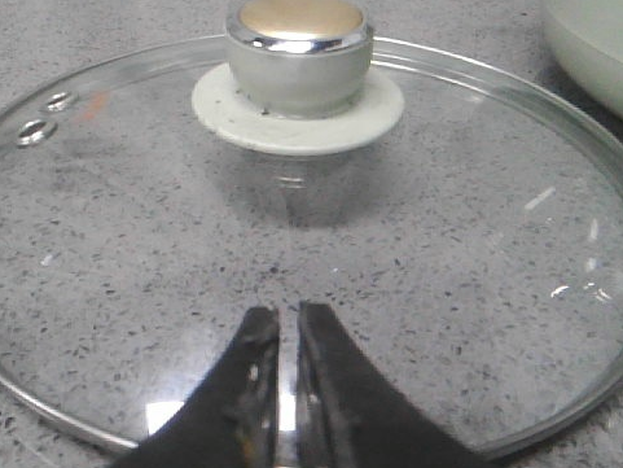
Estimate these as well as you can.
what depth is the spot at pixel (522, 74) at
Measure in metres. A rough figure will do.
0.32 metres
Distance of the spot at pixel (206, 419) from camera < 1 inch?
no
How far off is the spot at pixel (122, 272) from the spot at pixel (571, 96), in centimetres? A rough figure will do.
22 centimetres
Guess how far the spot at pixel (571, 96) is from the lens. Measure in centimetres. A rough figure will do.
30 centimetres
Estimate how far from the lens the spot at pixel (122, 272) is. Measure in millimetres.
193 millimetres
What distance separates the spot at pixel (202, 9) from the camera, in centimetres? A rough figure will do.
38 centimetres
